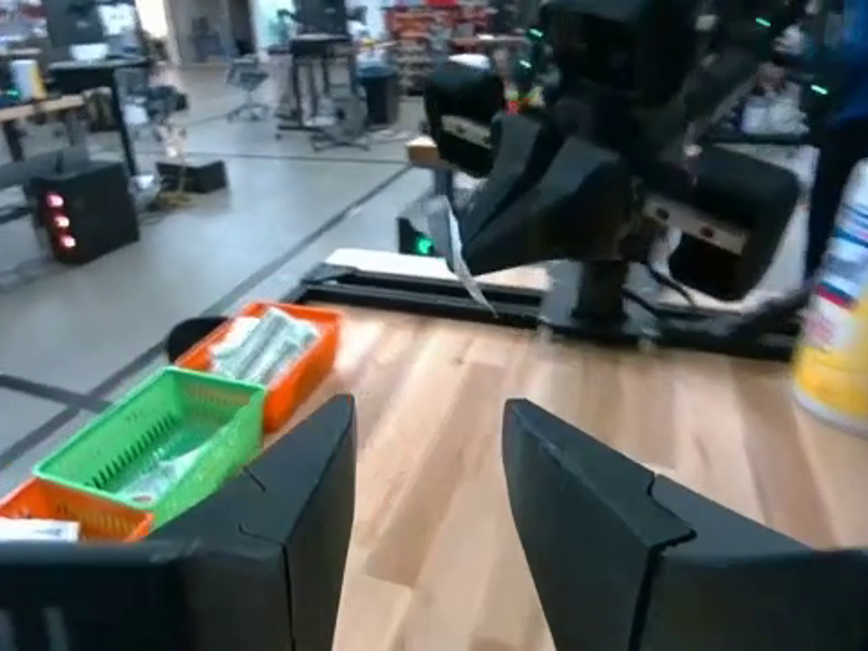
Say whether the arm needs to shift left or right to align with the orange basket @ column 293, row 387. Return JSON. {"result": "left"}
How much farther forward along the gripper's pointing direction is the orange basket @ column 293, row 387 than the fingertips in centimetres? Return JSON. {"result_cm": 39.6}
